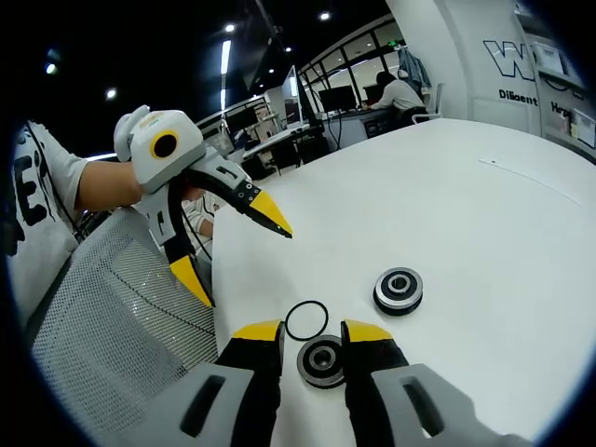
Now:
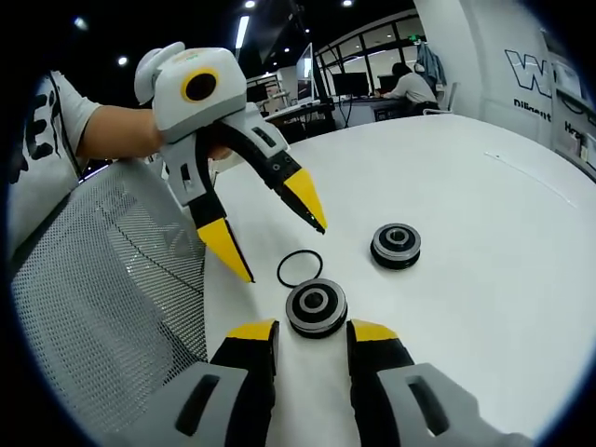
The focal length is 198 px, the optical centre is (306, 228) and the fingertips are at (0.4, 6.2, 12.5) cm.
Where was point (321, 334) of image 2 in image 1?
[330, 386]
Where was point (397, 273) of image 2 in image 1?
[400, 317]
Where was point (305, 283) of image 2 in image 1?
[314, 339]
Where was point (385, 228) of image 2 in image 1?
[386, 275]
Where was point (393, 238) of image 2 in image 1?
[395, 286]
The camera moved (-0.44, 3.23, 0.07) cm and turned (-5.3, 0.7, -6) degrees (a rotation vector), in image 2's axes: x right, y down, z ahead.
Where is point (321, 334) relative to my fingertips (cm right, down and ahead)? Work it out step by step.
In image 1: (330, 386)
Lens distortion: too large to triangulate
Depth by eye ≈ 11.6 cm
Right of the camera ≈ 1.0 cm
Down from the camera ≈ 6.9 cm
From the fingertips = (right, down, depth) − fingertips = (1.0, 6.9, 11.6) − (0.4, 6.2, 12.5) = (0.6, 0.7, -0.9) cm
If I closed now, would that point be between the fingertips? yes
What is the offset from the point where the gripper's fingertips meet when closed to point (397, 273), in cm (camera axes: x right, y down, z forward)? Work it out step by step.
In image 1: (400, 317)
Lens distortion: too large to triangulate
Depth by eye ≈ 14.4 cm
Right of the camera ≈ 7.3 cm
Down from the camera ≈ 3.6 cm
From the fingertips = (right, down, depth) − fingertips = (7.3, 3.6, 14.4) − (0.4, 6.2, 12.5) = (6.9, -2.6, 1.9) cm
If I closed now, would that point be between the fingertips? no
